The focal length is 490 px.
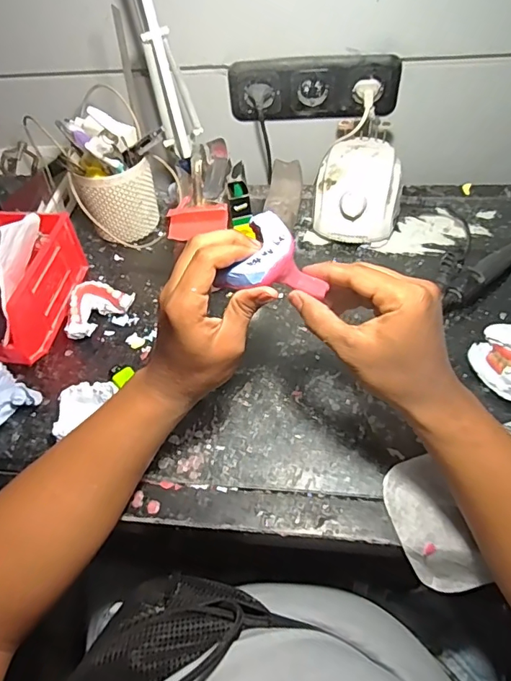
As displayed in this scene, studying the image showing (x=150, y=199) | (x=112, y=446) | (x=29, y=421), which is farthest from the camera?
(x=150, y=199)

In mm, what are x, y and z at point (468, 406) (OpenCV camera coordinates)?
(154, 46, 363)

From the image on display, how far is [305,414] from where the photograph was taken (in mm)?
474

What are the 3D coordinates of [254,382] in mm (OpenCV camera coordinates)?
(-1, 41, 498)

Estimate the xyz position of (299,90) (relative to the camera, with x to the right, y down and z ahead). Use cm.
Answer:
(5.8, -33.3, 61.7)

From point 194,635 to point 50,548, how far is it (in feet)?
0.430

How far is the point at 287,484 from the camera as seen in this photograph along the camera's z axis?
17.23 inches

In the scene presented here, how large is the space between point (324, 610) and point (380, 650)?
0.164ft

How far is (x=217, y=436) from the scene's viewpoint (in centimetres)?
46.6

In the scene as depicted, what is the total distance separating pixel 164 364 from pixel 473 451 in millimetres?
234

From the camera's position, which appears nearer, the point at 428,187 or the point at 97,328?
the point at 97,328

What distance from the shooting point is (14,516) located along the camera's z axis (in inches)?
14.68

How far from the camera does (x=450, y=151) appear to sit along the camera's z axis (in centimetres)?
67.8

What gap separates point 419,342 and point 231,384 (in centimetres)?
21.1

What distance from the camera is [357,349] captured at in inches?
14.10

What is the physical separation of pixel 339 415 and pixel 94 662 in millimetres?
277

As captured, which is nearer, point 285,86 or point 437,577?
point 437,577

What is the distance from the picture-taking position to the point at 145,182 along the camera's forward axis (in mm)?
583

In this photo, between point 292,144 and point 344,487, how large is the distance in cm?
51.3

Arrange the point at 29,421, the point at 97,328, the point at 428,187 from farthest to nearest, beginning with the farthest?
the point at 428,187 > the point at 97,328 > the point at 29,421

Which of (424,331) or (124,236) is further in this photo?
(124,236)

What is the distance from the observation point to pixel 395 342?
347 millimetres

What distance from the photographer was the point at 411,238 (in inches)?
24.29
